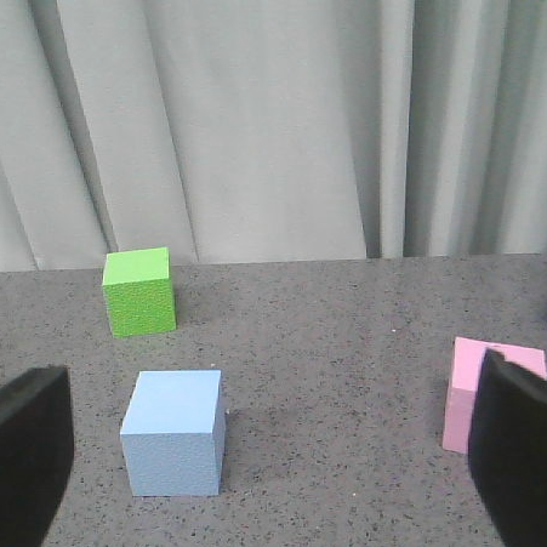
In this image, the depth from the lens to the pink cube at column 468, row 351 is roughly 44.2 centimeters.
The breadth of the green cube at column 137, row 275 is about 6.0 centimeters.
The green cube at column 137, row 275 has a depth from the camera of 55.3 centimeters.
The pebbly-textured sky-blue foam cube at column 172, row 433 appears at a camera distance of 38.2 centimeters.
